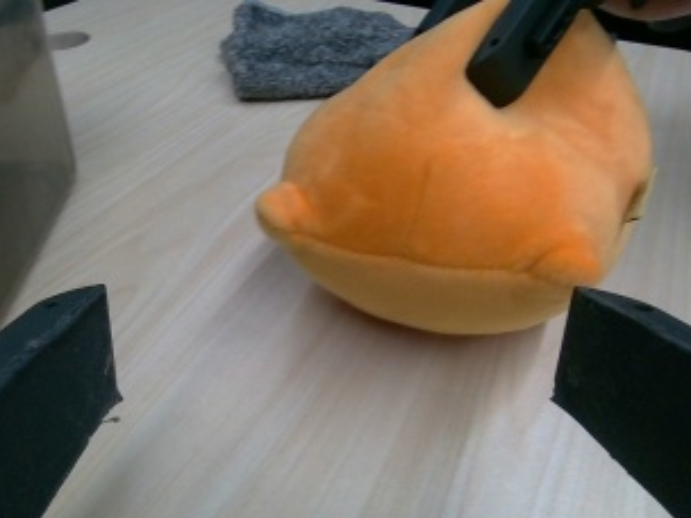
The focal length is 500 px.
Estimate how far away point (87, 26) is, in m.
0.48
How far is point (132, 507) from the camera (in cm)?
15.5
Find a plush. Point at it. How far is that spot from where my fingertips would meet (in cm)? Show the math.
Where the fingertips would meet: at (332, 305), depth ≈ 11.4 cm
Plush: at (448, 207), depth ≈ 14.8 cm
Ahead = object depth − fingertip depth = 14.8 − 11.4 = 3.4 cm
Right of the fingertips ≈ 3.8 cm
Down from the fingertips ≈ -2.7 cm
Total distance = √(ahead² + right² + down²) = √(3.4² + 3.8² + (-2.7)²) = 5.8 cm
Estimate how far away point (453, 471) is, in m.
0.16
